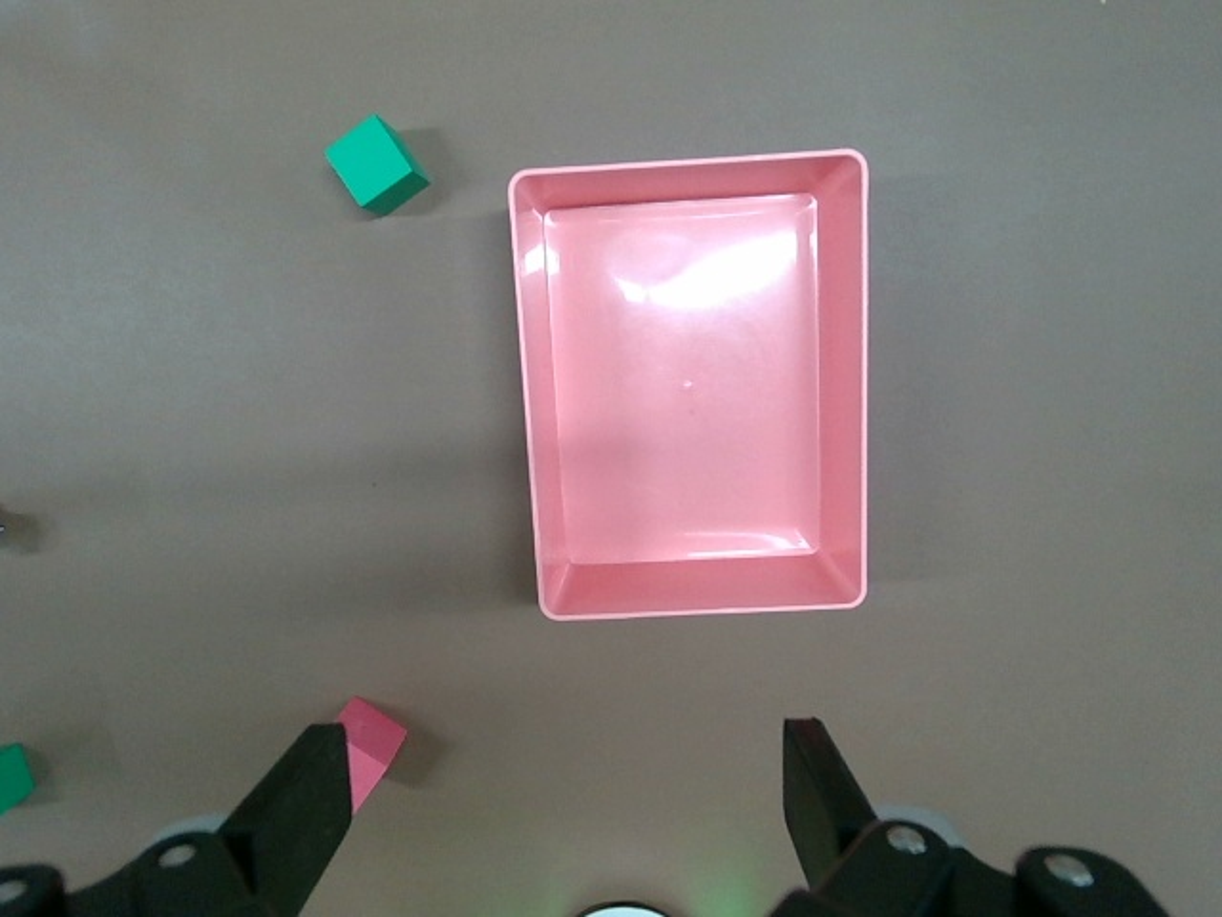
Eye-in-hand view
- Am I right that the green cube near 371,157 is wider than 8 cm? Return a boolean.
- false
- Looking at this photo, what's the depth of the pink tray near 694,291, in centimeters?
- Depth: 60.1 cm.
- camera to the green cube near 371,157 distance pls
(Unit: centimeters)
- It's 54.5 cm away.
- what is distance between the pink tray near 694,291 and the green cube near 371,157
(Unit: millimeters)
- It's about 266 mm.
